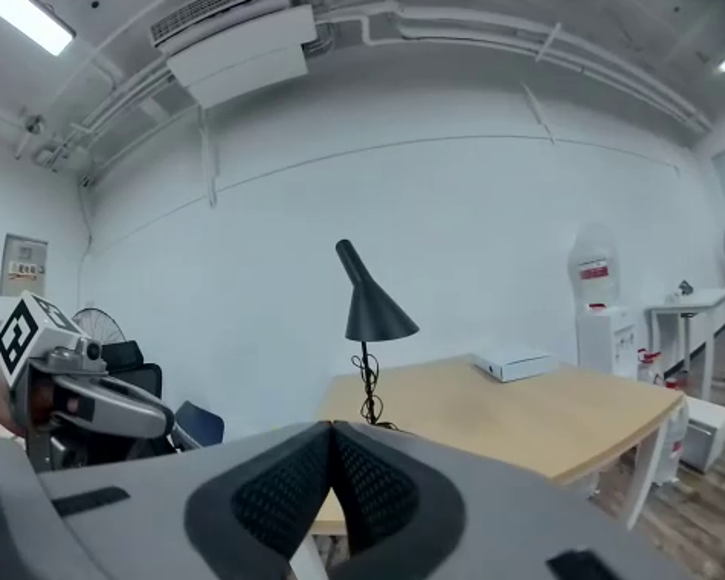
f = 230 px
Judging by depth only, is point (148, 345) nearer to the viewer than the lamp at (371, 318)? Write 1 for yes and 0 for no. 0
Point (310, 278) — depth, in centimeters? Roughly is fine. approximately 135 cm
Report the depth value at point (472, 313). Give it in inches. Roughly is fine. approximately 51 in
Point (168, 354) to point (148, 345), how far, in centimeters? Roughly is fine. approximately 25 cm
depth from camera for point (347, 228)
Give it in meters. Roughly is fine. approximately 1.38 m
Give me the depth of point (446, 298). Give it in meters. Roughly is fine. approximately 1.32 m
